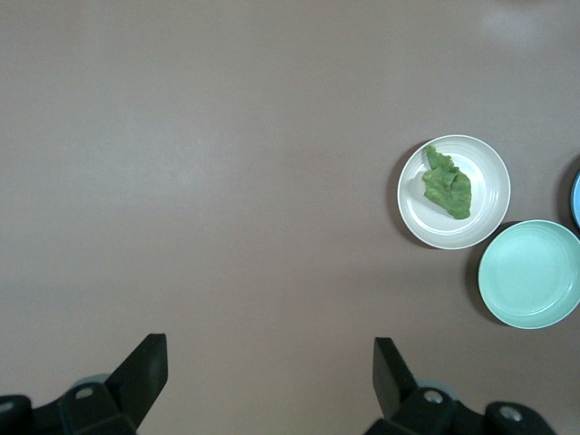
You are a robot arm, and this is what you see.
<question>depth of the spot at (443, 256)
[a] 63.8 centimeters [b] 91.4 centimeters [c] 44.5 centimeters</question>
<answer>a</answer>
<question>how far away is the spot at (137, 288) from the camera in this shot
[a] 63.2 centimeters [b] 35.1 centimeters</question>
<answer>a</answer>
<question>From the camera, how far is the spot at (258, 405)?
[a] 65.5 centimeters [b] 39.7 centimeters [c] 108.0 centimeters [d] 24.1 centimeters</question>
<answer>a</answer>
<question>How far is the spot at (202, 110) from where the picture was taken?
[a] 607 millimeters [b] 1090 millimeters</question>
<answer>a</answer>
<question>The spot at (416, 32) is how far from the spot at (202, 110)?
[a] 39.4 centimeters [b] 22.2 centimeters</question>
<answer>a</answer>
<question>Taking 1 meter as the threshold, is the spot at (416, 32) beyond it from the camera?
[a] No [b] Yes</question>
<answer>a</answer>
